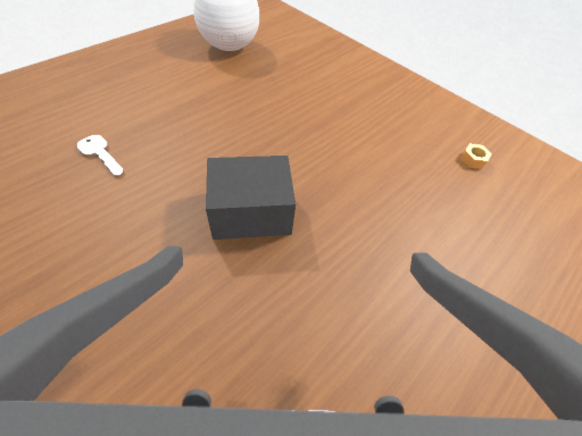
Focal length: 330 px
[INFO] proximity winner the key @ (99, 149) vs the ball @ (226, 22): the key
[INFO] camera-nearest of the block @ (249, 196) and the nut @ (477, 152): the block
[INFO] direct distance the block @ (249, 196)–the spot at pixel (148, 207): 8.3 cm
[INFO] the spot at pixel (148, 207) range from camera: 23.6 cm
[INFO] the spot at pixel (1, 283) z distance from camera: 19.7 cm
